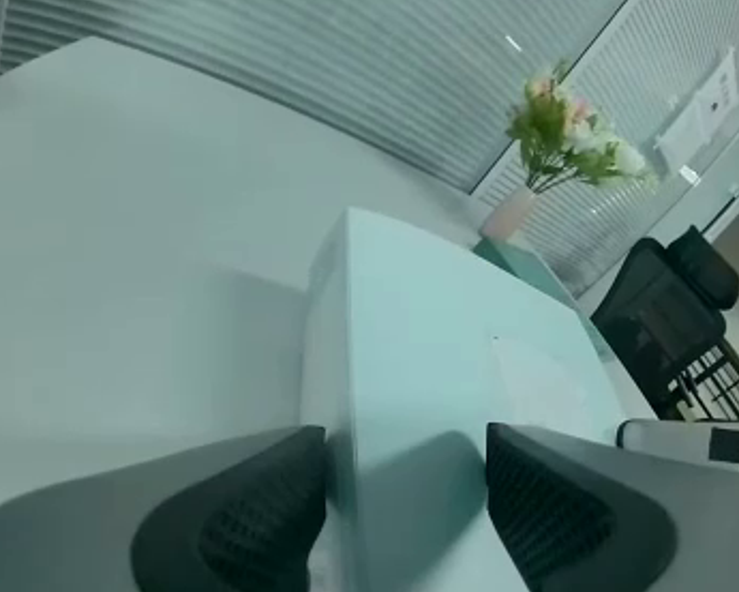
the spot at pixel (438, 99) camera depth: 62 centimetres
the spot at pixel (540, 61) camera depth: 58 centimetres
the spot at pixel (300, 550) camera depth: 9 centimetres
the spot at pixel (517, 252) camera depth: 54 centimetres
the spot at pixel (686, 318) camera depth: 90 centimetres
